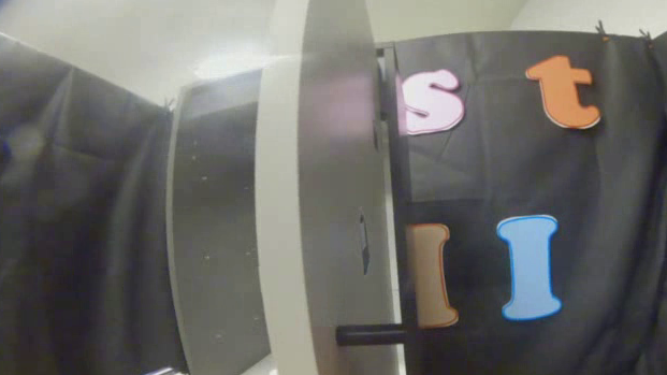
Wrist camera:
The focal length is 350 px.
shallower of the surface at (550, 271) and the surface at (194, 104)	the surface at (194, 104)
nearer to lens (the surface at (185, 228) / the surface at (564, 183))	the surface at (185, 228)
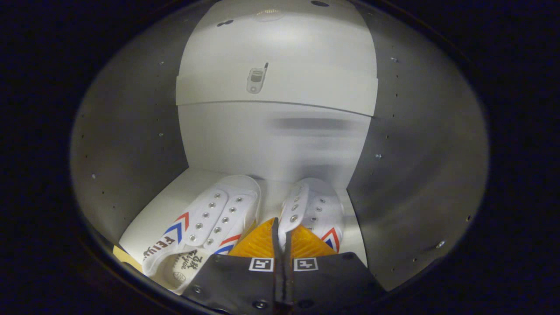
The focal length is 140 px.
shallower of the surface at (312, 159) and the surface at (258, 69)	the surface at (258, 69)
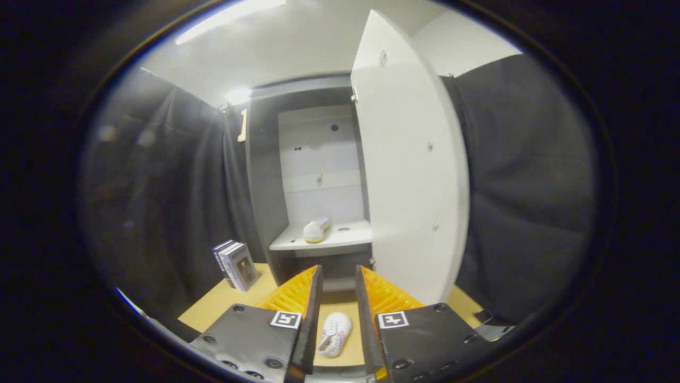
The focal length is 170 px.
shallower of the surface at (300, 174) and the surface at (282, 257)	the surface at (282, 257)
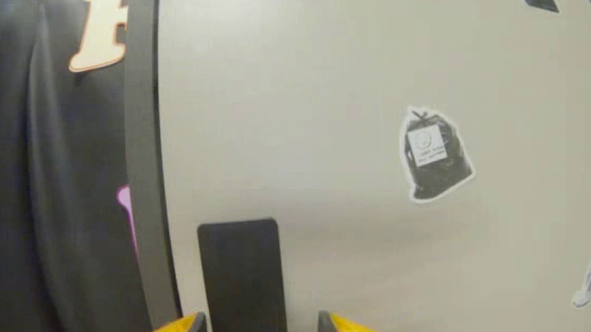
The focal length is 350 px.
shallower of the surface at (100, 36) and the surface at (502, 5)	the surface at (502, 5)
